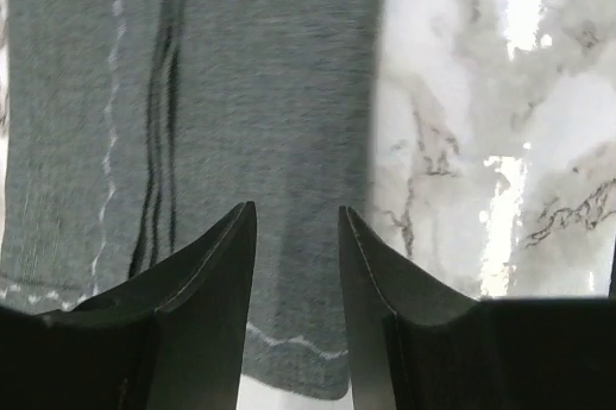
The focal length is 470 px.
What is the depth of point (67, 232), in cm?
21.1
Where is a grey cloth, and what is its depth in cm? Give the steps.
Position in the image: (194, 19)
Edges: (11, 133), (368, 133)
Apparent size = 368 − 11 = 357 px
Real size ≈ 15.7 cm
Depth = focal length × real size ÷ apparent size = 470 × 15.7 ÷ 357 = 20.7 cm
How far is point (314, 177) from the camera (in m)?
0.188
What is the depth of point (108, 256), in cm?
20.3
